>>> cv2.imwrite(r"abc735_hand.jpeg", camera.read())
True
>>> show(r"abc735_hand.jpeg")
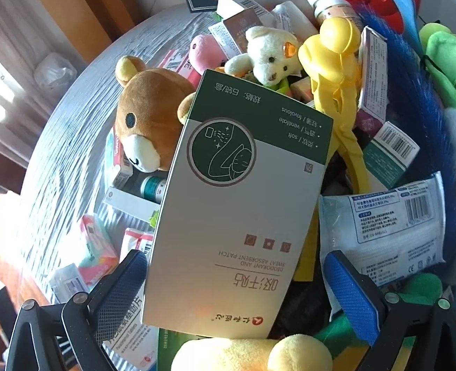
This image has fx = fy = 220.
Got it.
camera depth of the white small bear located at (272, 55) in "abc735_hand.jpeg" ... 15.2 cm
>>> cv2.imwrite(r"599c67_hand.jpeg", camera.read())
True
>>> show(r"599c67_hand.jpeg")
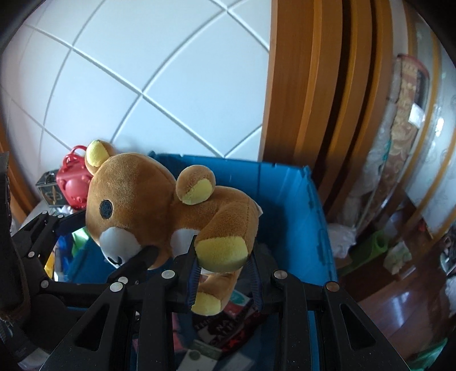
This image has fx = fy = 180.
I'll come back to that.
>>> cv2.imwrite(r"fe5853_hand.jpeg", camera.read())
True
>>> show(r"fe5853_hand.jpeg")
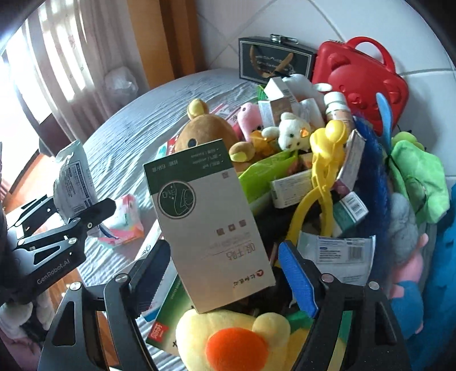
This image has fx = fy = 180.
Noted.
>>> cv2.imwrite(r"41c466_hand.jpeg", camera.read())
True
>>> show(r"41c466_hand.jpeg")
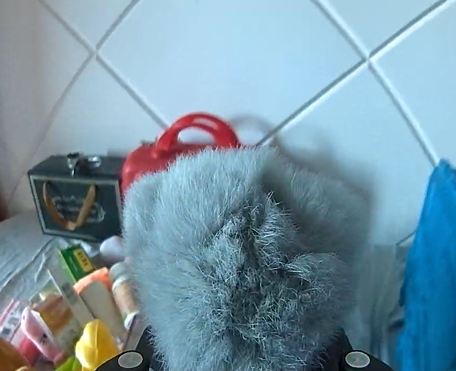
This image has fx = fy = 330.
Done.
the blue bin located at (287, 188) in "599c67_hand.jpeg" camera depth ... 43.5 cm
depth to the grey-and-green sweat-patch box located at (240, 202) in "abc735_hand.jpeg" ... 9.7 cm
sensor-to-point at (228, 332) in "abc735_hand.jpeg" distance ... 9.7 cm
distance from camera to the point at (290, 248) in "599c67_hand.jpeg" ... 35.8 cm
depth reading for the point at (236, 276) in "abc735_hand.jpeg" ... 9.7 cm
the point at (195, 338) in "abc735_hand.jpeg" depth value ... 12.3 cm
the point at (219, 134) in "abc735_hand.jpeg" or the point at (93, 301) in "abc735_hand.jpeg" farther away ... the point at (219, 134) in "abc735_hand.jpeg"
